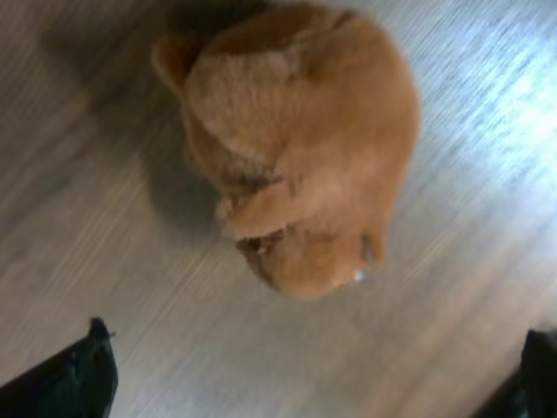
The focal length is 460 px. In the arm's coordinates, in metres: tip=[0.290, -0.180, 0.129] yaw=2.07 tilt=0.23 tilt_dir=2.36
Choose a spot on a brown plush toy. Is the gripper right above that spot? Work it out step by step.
Brown plush toy: at (293, 86)
Going straight down, the gripper lands at: (266, 231)
Offset right in the picture: about 0.010 m
Offset up in the picture: about 0.047 m
Picture right, in the arm's axes = (cos(yaw), sin(yaw)) = (cos(2.07), sin(2.07)) = (-0.479, 0.878)
Picture up, in the arm's axes = (-sin(yaw), cos(yaw)) = (-0.878, -0.479)
Move = offset right * picture right + offset up * picture up = 0.010 * (-0.479, 0.878) + 0.047 * (-0.878, -0.479) = (-0.046, -0.014) m
Goal = tip + move = (0.290, -0.180) + (-0.046, -0.014) = (0.244, -0.194) m
Distance to move = sqrt((-0.046)^2 + (-0.014)^2) = 0.048 m
Lined up (within 0.02 m)? 0.048 >= 0.02, so no
